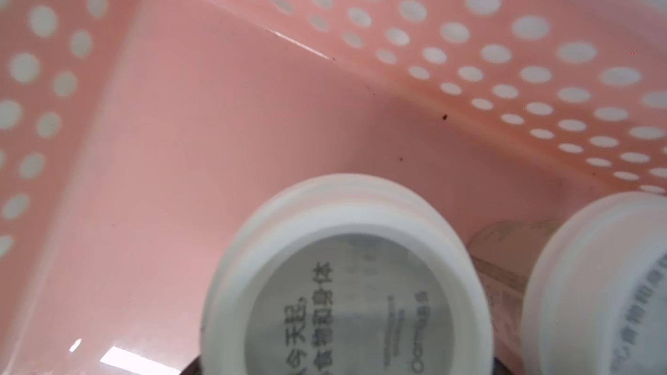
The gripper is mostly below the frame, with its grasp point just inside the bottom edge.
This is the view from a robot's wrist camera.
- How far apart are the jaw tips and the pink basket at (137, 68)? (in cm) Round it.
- Around 14cm, I'd say.
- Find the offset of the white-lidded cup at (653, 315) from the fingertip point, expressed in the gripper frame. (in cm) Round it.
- 8cm to the right, 2cm up and 0cm back, relative to the hand.
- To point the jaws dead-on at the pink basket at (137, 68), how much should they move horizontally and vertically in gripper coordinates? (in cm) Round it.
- To line the gripper up with the pink basket at (137, 68) in its own frame, it should move 9cm to the left and 7cm up.
